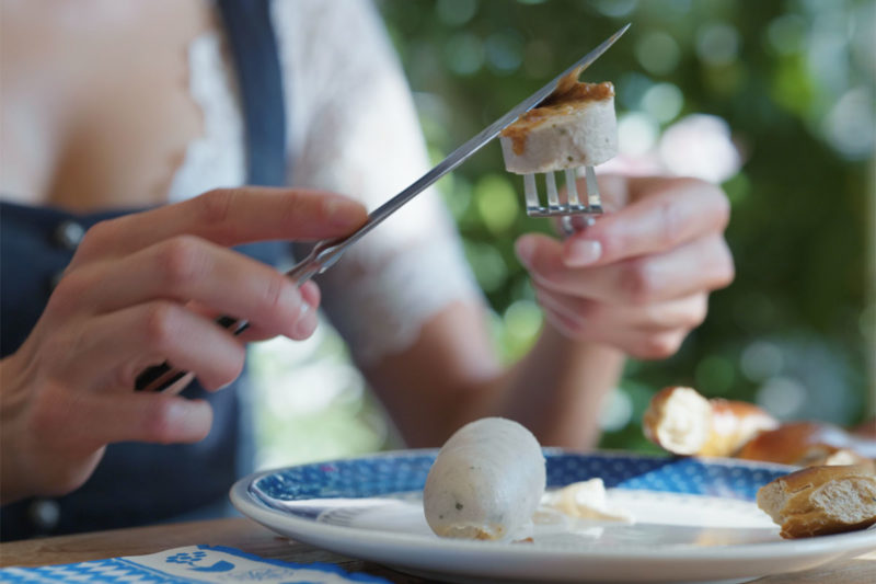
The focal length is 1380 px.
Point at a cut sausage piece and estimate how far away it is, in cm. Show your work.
Position in the image: (564, 132)
Edge pixels: (505, 158), (613, 109)
Span in the image = √((613 - 505)² + (158 - 109)²) = 119 px
Physical span ≈ 4.0 cm
Distance from the camera = focal length · physical span / span in the image = 1380 · 4.0 / 119 = 46.4 cm
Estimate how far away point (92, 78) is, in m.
0.689
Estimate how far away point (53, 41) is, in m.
0.688
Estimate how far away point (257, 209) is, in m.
0.456
